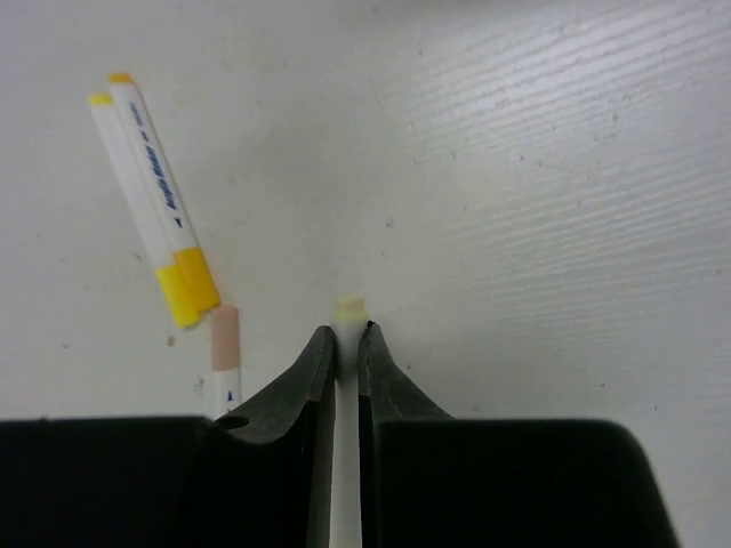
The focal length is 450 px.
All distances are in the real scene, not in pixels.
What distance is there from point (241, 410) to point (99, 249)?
197 mm

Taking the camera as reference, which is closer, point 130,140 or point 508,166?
point 508,166

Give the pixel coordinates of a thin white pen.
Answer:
(347, 308)

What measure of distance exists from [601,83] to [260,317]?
0.17m

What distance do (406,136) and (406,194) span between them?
0.080 feet

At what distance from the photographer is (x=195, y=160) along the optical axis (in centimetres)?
21.6

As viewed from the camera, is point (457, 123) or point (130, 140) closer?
point (457, 123)

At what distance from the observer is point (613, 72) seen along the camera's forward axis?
6.67 inches

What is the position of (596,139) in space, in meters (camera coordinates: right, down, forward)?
(0.089, -0.053, 0.173)

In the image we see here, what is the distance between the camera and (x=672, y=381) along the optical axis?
175 millimetres

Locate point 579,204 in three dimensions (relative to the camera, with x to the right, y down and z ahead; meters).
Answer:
(0.084, -0.029, 0.177)

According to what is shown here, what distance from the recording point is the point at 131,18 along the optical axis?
21.6 cm

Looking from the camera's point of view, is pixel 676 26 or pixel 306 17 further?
pixel 306 17

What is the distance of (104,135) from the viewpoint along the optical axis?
0.728ft

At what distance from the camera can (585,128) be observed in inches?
6.84

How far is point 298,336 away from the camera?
0.694 feet

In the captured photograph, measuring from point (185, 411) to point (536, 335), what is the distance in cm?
17.5

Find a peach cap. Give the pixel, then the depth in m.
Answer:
(225, 343), 0.216 m

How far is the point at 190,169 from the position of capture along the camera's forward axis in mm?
217
